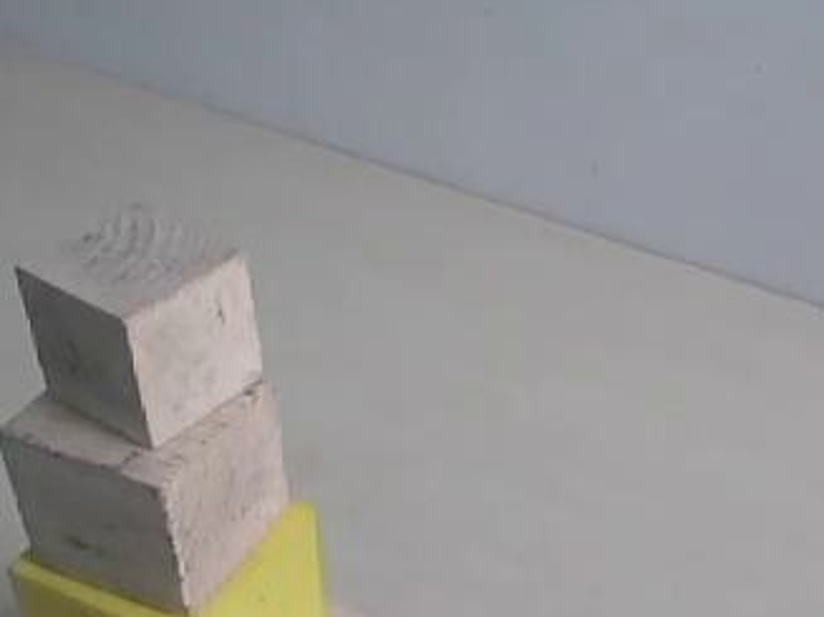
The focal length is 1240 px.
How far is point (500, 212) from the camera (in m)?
0.804
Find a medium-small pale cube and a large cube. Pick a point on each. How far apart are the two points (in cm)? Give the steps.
Medium-small pale cube: at (142, 316), depth ≈ 28.7 cm
Large cube: at (152, 525), depth ≈ 31.0 cm
Offset across the image ≈ 5.1 cm
Depth offset = 31.0 − 28.7 = 2.3 cm
Total distance = √(offset across the image² + depth offset²) = √(5.1² + 2.3²) = 5.6 cm
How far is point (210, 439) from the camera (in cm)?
31.3
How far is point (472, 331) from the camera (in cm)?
69.3
